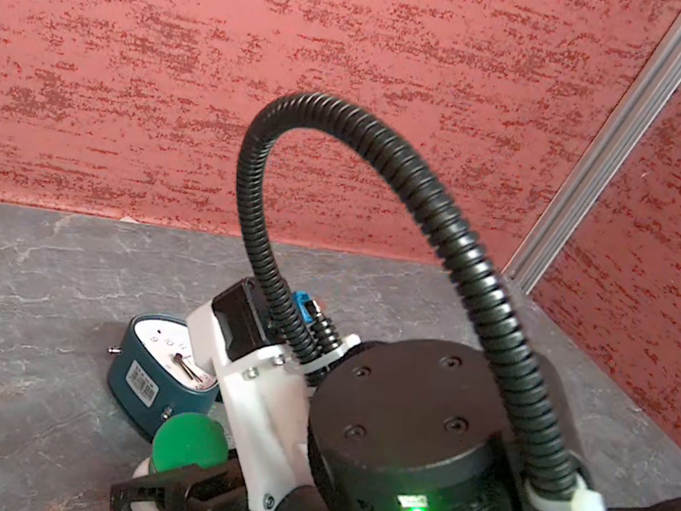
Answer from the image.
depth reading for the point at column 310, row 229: 32.7 inches.
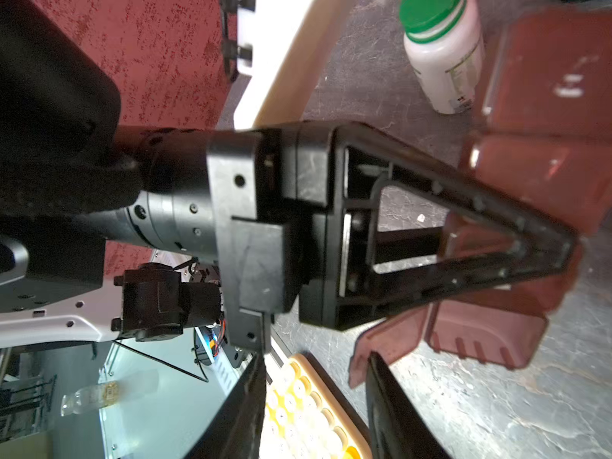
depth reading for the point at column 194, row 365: 17.9 inches.
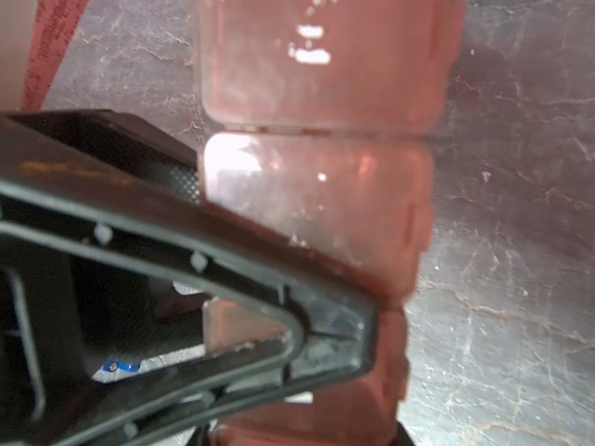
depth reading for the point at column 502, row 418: 8.0 inches.
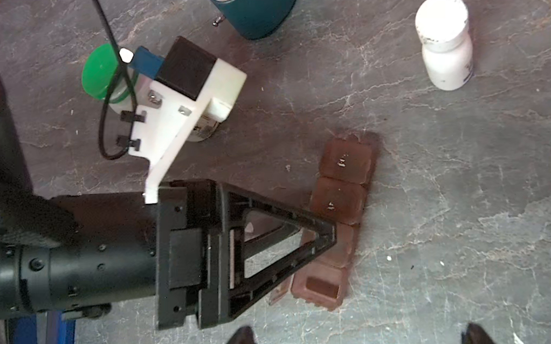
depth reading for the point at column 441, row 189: 9.9 inches.
